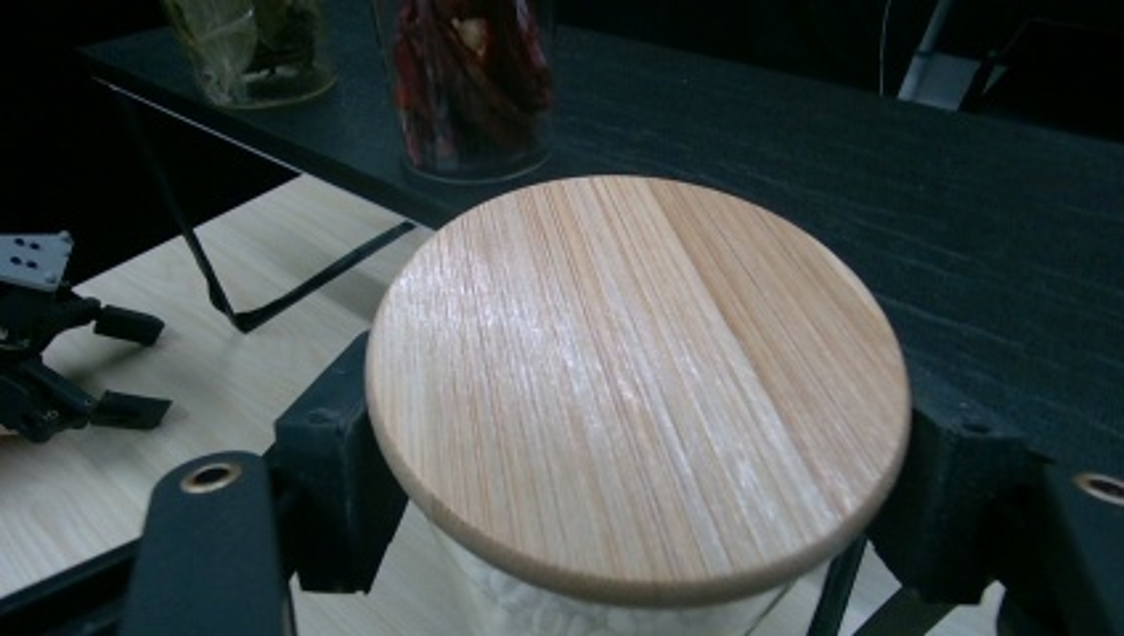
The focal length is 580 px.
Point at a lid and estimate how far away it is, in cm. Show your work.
Location: (637, 385)
Edges: (367, 390), (907, 390)
Span in pixels = 907 - 367 = 540 px
Physical span ≈ 6.3 cm
Distance from the camera = focal length · physical span / span in pixels = 580 · 6.3 / 540 = 6.8 cm
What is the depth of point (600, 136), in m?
0.247
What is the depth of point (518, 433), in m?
0.062
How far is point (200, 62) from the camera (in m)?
0.257
